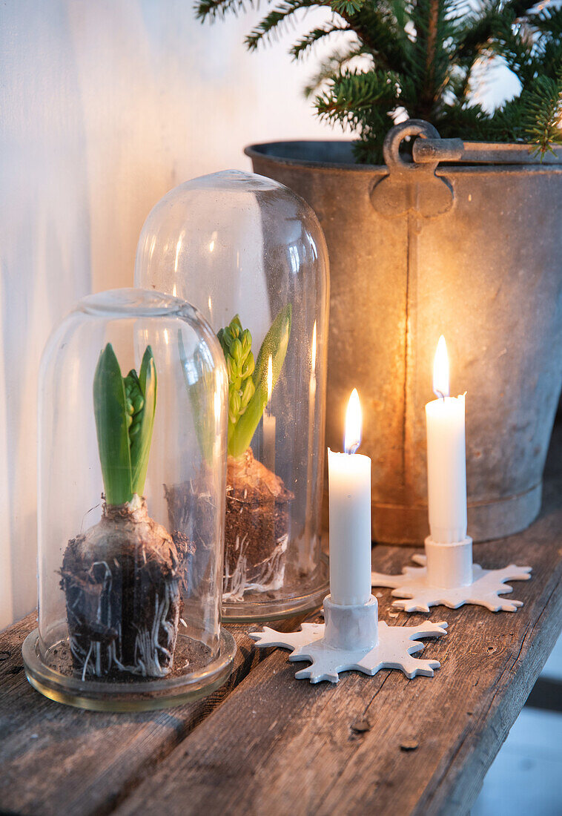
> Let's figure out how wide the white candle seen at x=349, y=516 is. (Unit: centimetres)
2.2 centimetres
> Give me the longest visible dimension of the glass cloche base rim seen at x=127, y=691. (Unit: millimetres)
100 millimetres
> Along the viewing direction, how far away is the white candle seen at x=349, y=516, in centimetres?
69.9 centimetres
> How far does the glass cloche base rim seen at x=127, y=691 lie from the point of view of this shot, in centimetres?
66.2 centimetres
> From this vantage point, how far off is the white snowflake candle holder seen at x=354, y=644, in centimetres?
71.4 centimetres
